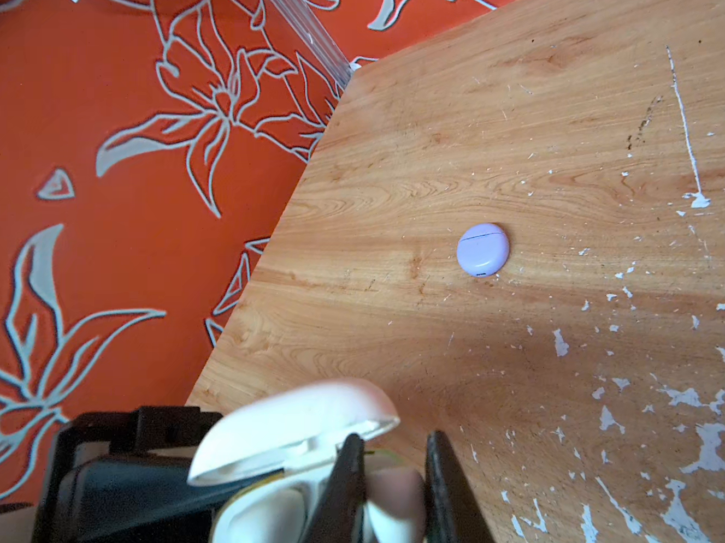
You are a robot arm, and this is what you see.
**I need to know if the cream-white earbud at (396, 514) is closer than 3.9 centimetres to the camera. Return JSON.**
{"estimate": false}

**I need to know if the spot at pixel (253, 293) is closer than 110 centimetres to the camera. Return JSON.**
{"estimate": true}

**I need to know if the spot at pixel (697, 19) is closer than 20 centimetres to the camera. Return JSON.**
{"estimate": false}

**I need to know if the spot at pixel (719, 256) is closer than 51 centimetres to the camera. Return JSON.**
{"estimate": true}

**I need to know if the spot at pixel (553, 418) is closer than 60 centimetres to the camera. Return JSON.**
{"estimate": true}

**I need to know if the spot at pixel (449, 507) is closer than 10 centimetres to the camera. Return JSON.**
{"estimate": true}

